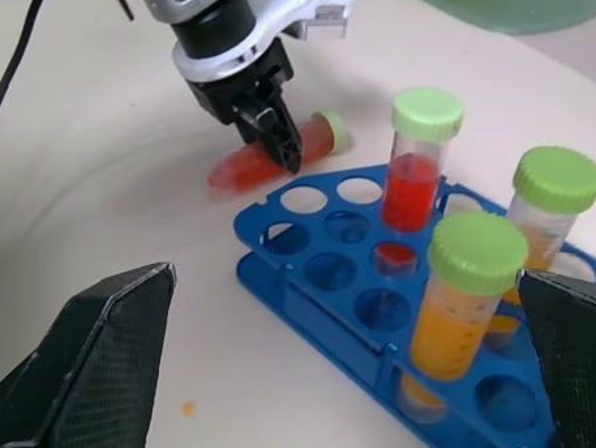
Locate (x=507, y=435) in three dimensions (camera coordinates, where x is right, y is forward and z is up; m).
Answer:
(0.088, 0.209, -0.088)

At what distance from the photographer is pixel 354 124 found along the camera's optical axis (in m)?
0.450

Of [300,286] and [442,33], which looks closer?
[300,286]

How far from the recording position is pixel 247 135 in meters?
0.368

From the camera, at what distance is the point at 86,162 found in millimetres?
404

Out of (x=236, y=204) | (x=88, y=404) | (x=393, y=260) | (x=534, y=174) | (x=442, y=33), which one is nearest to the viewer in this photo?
(x=88, y=404)

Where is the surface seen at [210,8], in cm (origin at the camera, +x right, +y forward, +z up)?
(-4.8, 29.2, 11.8)

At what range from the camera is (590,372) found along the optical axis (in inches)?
2.94

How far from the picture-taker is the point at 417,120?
248mm

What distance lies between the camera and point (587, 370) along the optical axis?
0.075 m

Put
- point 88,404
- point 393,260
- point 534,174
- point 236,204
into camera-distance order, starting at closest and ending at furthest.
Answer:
point 88,404 → point 534,174 → point 393,260 → point 236,204

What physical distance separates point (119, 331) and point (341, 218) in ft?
0.811

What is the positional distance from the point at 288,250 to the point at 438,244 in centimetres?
12.2

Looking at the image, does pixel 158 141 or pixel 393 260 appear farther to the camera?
pixel 158 141

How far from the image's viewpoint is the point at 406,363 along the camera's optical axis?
238 millimetres

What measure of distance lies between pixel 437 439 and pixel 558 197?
129 mm

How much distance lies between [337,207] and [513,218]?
107 mm

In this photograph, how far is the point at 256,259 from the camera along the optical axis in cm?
33.3

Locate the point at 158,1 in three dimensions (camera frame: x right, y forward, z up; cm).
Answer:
(-7.3, 27.8, 11.6)

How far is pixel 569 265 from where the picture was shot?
12.42 inches

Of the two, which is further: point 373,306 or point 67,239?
point 67,239

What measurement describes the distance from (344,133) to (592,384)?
13.54 inches

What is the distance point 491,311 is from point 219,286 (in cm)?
17.6
